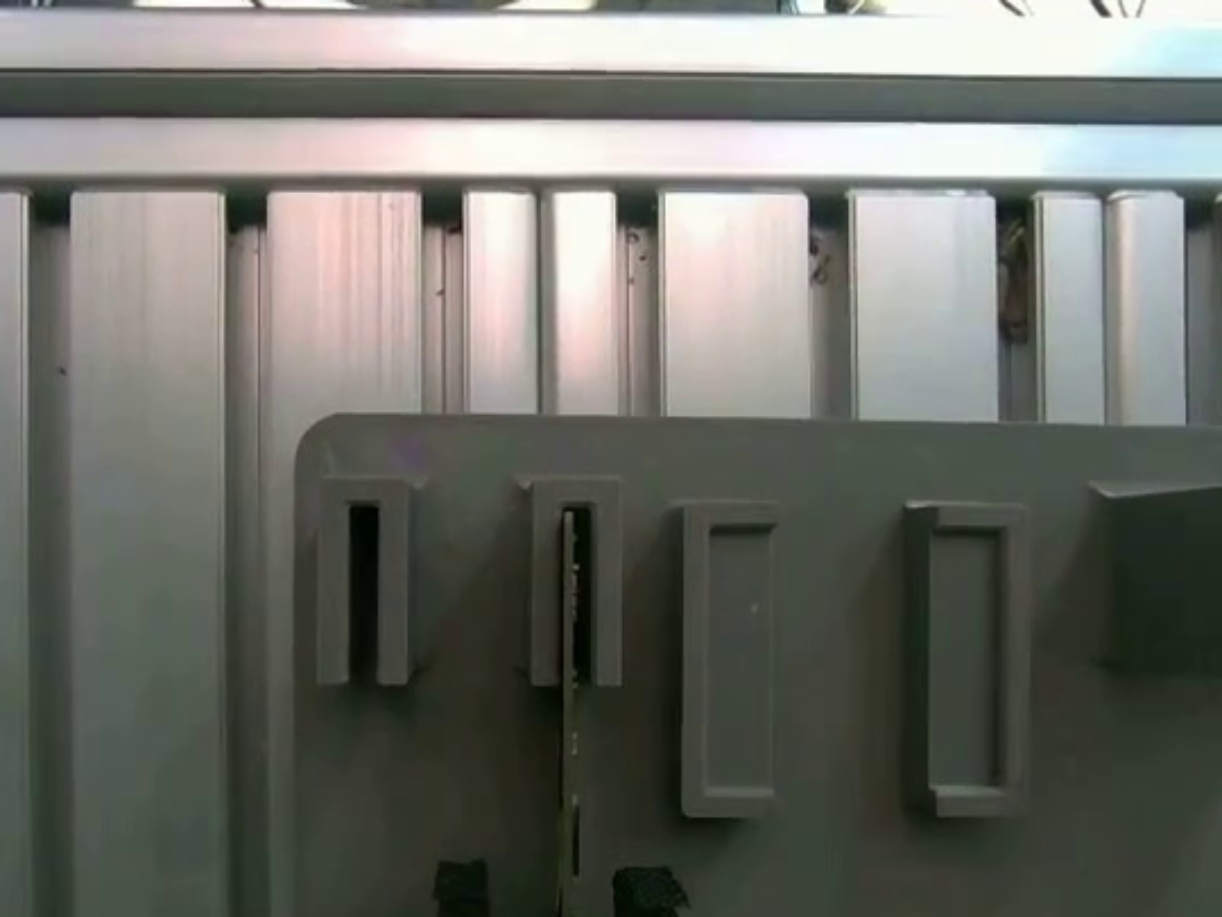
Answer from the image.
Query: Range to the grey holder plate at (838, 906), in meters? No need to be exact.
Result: 0.18 m
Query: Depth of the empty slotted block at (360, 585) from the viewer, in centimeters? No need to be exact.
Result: 16 cm
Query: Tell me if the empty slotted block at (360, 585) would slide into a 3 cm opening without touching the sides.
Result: yes
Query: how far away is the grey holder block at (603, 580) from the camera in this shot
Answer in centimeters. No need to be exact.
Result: 15 cm
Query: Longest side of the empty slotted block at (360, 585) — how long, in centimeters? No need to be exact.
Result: 3 cm
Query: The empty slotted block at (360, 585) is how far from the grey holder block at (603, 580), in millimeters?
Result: 42 mm
